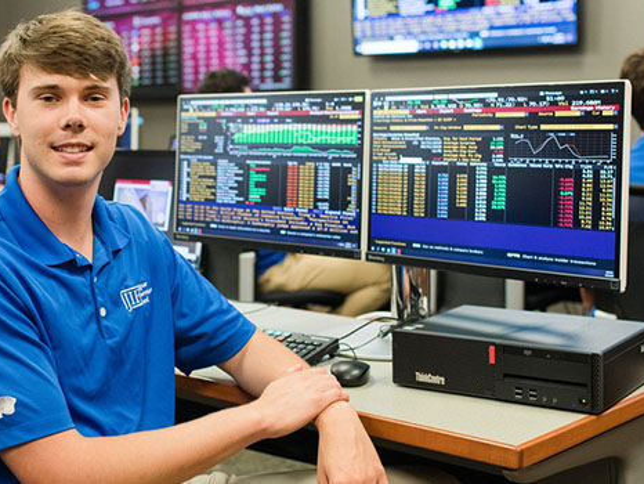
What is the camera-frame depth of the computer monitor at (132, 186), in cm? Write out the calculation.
Opposite edges: (167, 150), (167, 233)
Actual span across the line of sight: about 22.6 cm
Span in the image = 233 - 150 = 83 px
Focal length: about 970 px
Distance from the camera = focal length * actual span / span in the image = 970 * 22.6 / 83 = 264.1 cm
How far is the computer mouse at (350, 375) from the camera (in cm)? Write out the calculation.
Opposite edges: (330, 370), (369, 370)
Actual span across the line of sight: about 6.7 cm
Span in the image = 369 - 330 = 39 px
Distance from the camera = focal length * actual span / span in the image = 970 * 6.7 / 39 = 166.6 cm
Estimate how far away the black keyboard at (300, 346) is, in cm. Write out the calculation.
Opposite edges: (265, 333), (339, 343)
Actual span across the line of sight: about 13.9 cm
Span in the image = sqrt((339 - 265)^2 + (343 - 333)^2) = 75 px
Distance from the camera = focal length * actual span / span in the image = 970 * 13.9 / 75 = 179.8 cm
